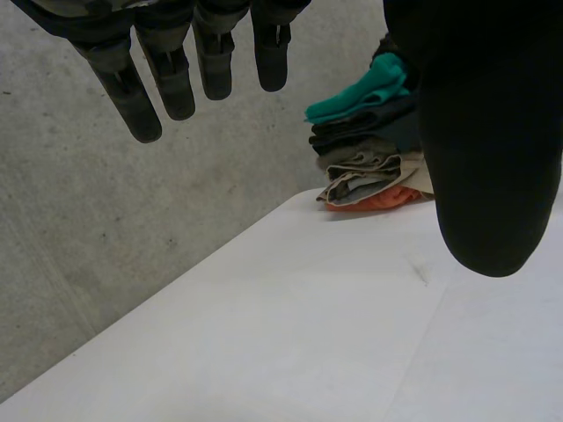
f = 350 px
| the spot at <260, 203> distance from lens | 93 centimeters |
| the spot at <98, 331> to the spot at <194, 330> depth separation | 12 centimeters |
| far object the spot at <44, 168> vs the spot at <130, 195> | the spot at <130, 195> |
